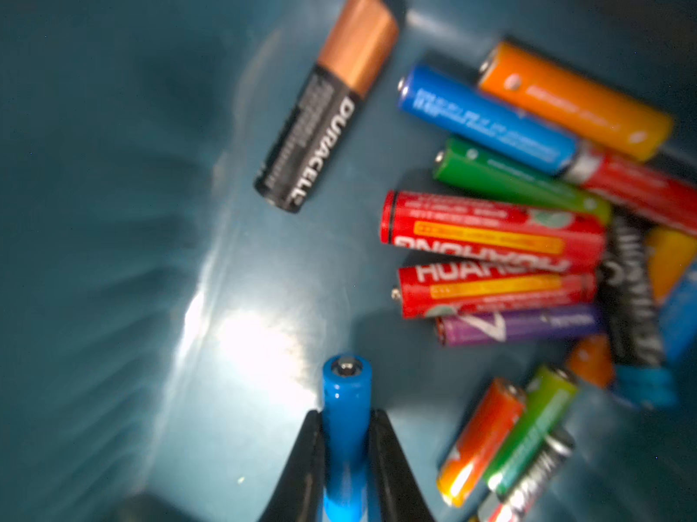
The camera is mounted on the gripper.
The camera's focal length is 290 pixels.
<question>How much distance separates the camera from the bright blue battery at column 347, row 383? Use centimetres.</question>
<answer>8 cm</answer>
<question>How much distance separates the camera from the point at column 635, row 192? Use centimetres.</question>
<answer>7 cm</answer>
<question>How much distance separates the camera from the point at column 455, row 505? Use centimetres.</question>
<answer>10 cm</answer>
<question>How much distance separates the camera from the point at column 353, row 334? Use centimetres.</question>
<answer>9 cm</answer>
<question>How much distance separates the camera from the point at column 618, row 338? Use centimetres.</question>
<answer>8 cm</answer>
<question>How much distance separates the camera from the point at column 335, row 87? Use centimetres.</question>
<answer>7 cm</answer>
